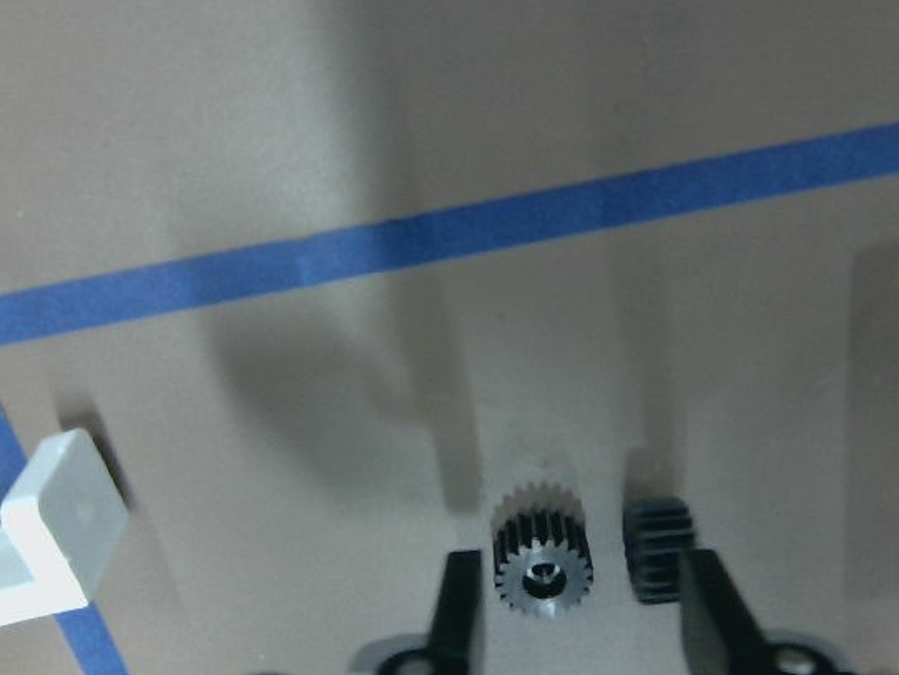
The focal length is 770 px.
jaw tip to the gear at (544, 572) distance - 0.01 metres.
